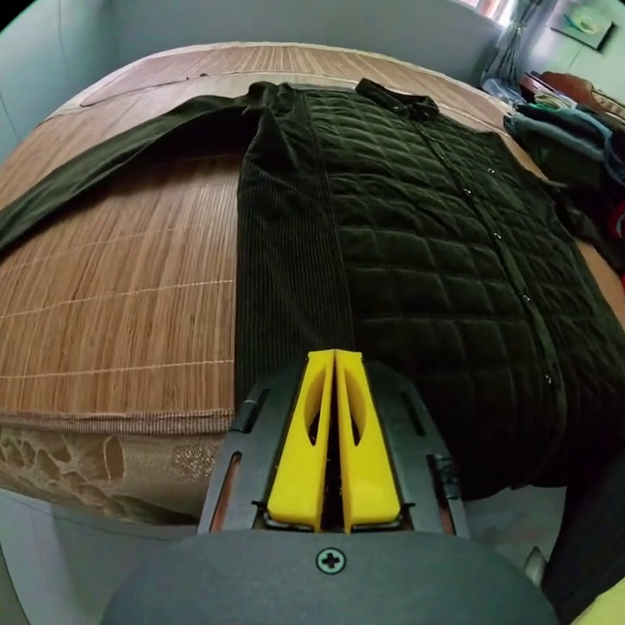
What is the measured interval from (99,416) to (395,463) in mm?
189

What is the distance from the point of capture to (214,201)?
0.244 m

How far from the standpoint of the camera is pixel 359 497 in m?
0.057

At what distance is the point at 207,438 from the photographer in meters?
0.140

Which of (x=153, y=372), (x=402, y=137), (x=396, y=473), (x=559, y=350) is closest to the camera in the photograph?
(x=396, y=473)

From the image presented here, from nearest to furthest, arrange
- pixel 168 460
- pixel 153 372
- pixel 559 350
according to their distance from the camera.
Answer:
pixel 168 460
pixel 153 372
pixel 559 350

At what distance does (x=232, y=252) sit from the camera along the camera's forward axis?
21.2 cm

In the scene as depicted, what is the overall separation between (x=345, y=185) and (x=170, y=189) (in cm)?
18.7

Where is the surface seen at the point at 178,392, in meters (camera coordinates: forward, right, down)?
(0.153, -0.089, 0.049)

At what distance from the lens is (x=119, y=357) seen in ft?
0.524

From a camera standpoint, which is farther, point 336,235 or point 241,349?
point 336,235

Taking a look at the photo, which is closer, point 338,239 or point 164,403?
point 164,403

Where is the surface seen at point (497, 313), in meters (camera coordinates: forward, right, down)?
(0.210, 0.176, -0.006)

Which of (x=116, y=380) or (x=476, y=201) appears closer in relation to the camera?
(x=116, y=380)

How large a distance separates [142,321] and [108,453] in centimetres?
9.9

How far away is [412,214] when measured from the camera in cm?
25.4

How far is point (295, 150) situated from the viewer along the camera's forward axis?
278 mm

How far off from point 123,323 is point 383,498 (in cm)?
20.8

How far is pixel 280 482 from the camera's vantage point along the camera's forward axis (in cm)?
6.1

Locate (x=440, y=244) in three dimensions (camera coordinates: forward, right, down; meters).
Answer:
(0.240, 0.126, -0.073)

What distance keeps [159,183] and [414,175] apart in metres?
0.306

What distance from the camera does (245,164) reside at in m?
0.238

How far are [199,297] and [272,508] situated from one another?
16.6cm
